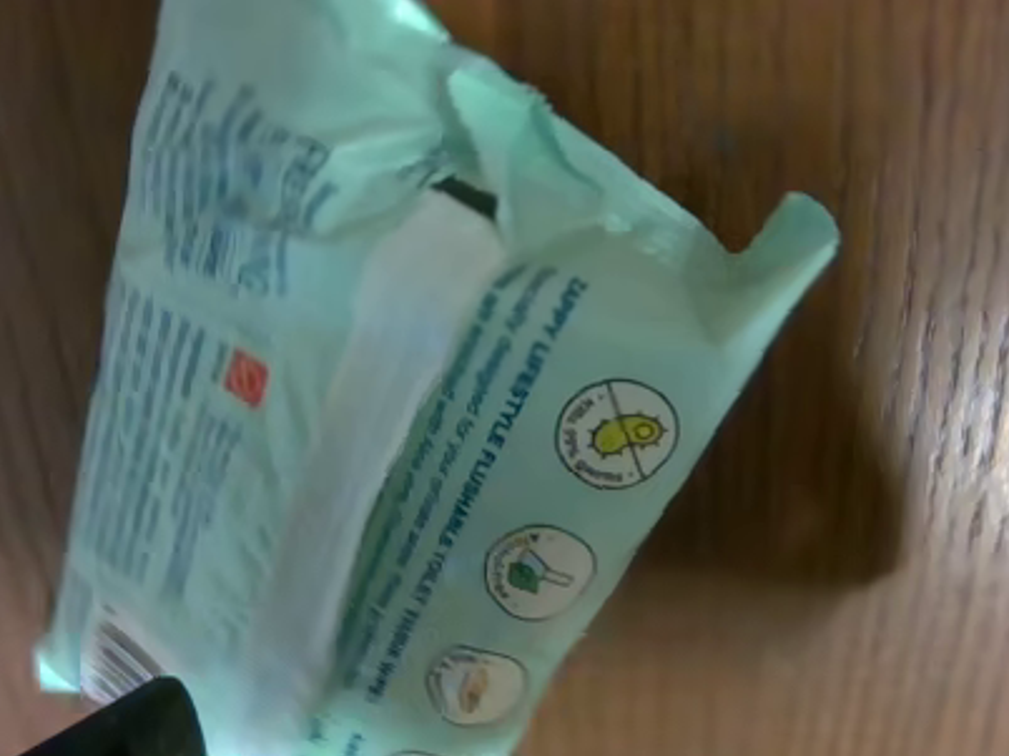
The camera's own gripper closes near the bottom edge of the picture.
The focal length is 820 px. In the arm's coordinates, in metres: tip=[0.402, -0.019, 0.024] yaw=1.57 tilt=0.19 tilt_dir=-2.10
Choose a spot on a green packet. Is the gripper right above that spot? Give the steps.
Green packet: pixel (420, 378)
Going straight down, the gripper lands at: (634, 584)
Error right in the picture ≈ -0.019 m
Error up in the picture ≈ 0.042 m
Picture right, in the arm's axes = (cos(yaw), sin(yaw)) = (cos(1.57), sin(1.57)) = (0.001, 1.000)
Picture up, in the arm's axes = (-sin(yaw), cos(yaw)) = (-1.000, 0.001)
Move = error right * picture right + error up * picture up = -0.019 * (0.001, 1.000) + 0.042 * (-1.000, 0.001) = (-0.042, -0.019) m
New position = tip + move = (0.402, -0.019) + (-0.042, -0.019) = (0.360, -0.038) m
Length of the move = sqrt((-0.042)^2 + (-0.019)^2) = 0.046 m
Lined up (within 0.02 m)? 0.046 >= 0.02, so no
